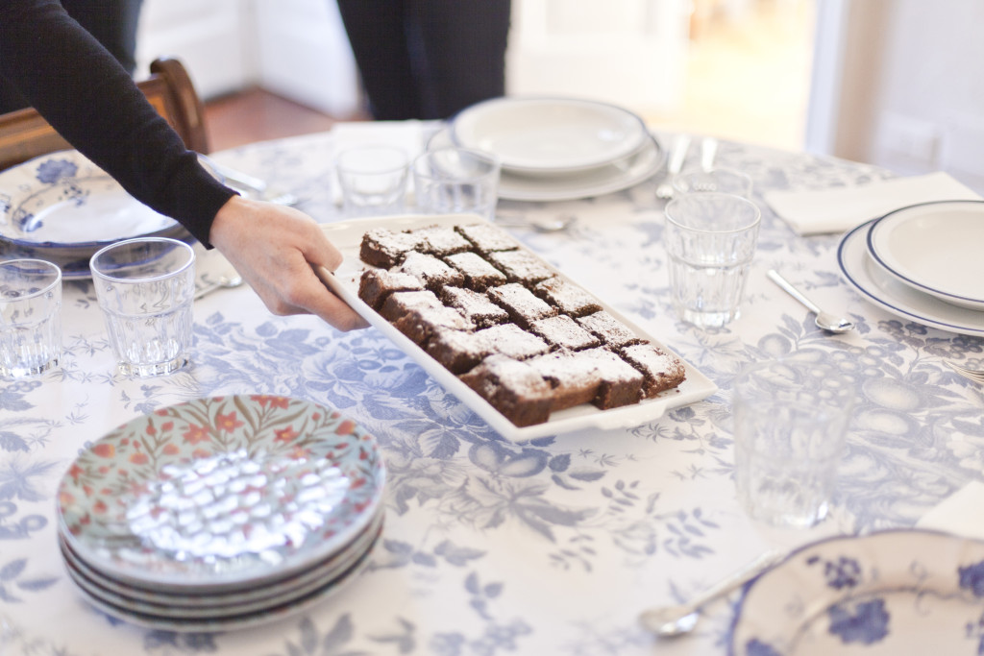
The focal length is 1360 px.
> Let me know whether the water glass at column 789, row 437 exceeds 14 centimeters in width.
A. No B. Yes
A
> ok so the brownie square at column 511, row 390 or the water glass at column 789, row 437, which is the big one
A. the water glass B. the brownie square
A
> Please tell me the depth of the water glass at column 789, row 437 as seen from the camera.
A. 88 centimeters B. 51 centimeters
A
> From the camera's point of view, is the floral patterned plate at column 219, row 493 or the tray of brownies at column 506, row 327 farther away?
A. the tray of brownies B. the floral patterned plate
A
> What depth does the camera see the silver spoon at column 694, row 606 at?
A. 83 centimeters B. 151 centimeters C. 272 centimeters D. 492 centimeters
A
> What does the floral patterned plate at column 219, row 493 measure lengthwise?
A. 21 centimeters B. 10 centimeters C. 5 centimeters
A
